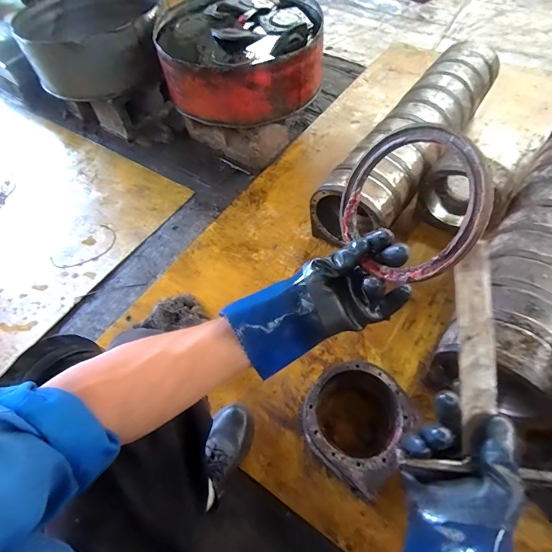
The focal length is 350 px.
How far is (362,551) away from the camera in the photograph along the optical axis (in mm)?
692

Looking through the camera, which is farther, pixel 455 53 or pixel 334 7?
pixel 334 7

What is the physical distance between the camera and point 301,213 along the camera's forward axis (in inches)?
46.55

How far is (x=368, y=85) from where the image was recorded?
61.06 inches

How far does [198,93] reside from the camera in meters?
1.079

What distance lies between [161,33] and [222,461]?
4.217 ft

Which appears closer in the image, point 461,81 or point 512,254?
point 512,254

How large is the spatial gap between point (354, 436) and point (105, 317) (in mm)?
724

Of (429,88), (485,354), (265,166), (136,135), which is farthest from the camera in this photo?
(136,135)

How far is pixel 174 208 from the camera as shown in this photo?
3.910ft

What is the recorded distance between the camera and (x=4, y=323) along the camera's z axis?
0.946 m

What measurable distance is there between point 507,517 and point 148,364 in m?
0.345

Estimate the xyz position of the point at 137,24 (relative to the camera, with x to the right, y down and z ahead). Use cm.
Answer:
(-44.5, -80.6, 112.3)

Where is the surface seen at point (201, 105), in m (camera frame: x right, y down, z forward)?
(-0.237, -0.536, 1.108)

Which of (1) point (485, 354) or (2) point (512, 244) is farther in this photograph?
(2) point (512, 244)

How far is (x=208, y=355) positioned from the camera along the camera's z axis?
383 millimetres

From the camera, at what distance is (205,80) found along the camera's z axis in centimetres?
104.6

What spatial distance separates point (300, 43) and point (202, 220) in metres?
0.629

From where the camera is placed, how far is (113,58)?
1.132 meters

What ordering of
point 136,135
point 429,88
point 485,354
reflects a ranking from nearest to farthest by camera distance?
point 485,354 → point 429,88 → point 136,135

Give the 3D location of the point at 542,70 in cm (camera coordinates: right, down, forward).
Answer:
(116.6, -90.1, 155.0)

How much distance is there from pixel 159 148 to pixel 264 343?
3.948ft

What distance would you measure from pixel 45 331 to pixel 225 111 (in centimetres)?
82.3
